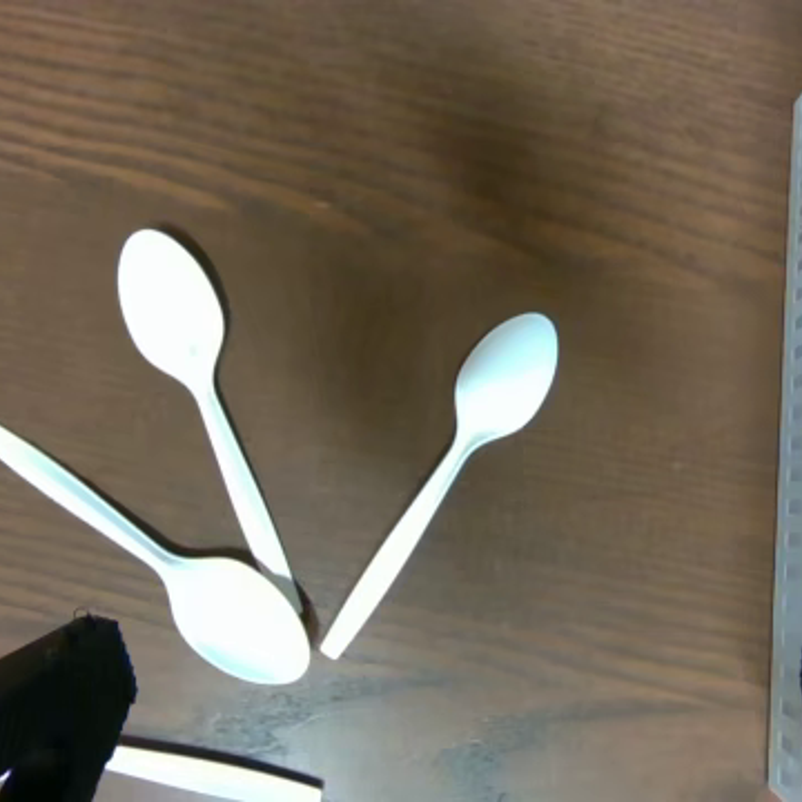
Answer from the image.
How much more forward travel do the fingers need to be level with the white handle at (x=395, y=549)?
~0.172 m
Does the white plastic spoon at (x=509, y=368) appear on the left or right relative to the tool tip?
Right
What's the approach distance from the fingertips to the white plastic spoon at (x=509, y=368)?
~0.218 m
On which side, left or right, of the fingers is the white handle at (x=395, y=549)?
Left
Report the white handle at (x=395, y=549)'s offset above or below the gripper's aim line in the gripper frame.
Down 0.115 m
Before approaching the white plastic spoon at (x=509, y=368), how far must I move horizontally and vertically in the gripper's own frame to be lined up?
Right 0.022 m, down 0.053 m
